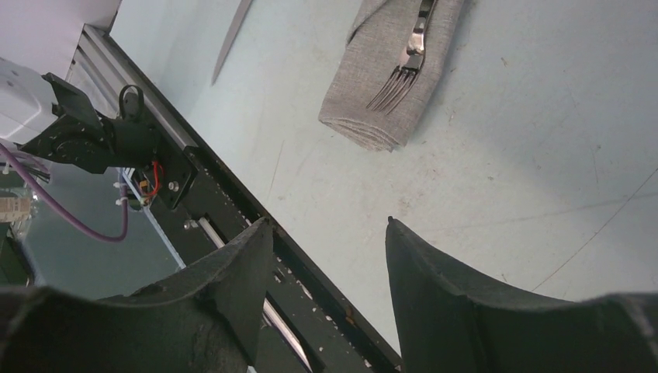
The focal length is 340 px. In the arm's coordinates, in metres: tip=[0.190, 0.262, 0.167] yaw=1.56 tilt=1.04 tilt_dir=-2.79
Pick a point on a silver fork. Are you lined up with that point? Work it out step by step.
Silver fork: pixel (396, 88)
Spot straight below the gripper: (426, 213)
Error right in the picture ≈ -0.017 m
Error up in the picture ≈ 0.104 m
Picture right, in the arm's axes = (cos(yaw), sin(yaw)) = (cos(1.56), sin(1.56)) = (0.011, 1.000)
Picture up, in the arm's axes = (-sin(yaw), cos(yaw)) = (-1.000, 0.011)
Move = error right × picture right + error up × picture up = -0.017 × (0.011, 1.000) + 0.104 × (-1.000, 0.011) = (-0.104, -0.016) m
Target = tip + move = (0.190, 0.262) + (-0.104, -0.016) = (0.086, 0.246) m
Distance to move = √((-0.104)² + (-0.016)²) = 0.105 m
Lined up (within 0.02 m)? 0.105 ≥ 0.02, so no
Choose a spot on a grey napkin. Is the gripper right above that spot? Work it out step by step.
Grey napkin: pixel (380, 131)
Spot straight below the gripper: (426, 213)
Error right in the picture ≈ -0.027 m
Error up in the picture ≈ 0.067 m
Picture right, in the arm's axes = (cos(yaw), sin(yaw)) = (cos(1.56), sin(1.56)) = (0.011, 1.000)
Picture up, in the arm's axes = (-sin(yaw), cos(yaw)) = (-1.000, 0.011)
Move = error right × picture right + error up × picture up = -0.027 × (0.011, 1.000) + 0.067 × (-1.000, 0.011) = (-0.067, -0.026) m
Target = tip + move = (0.190, 0.262) + (-0.067, -0.026) = (0.123, 0.236) m
Distance to move = √((-0.067)² + (-0.026)²) = 0.072 m
Lined up (within 0.02 m)? 0.072 ≥ 0.02, so no
